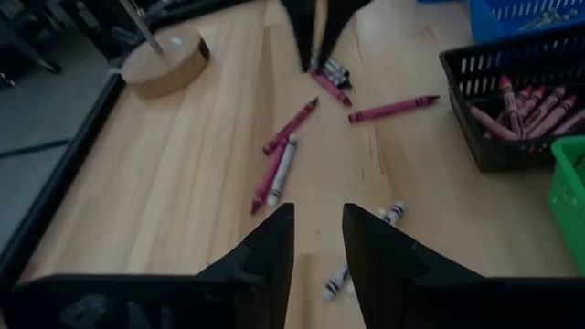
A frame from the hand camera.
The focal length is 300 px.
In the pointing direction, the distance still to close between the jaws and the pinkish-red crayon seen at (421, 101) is 8.1 inches.
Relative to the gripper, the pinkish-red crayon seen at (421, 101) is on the right.
